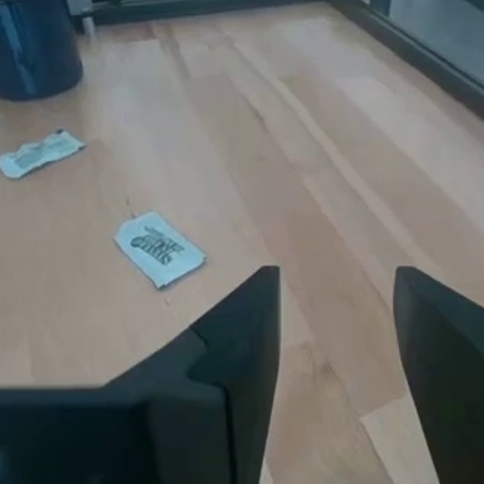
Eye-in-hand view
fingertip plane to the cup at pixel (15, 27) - 33 cm.
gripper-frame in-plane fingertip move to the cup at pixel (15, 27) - Left by 24 cm / up by 6 cm.
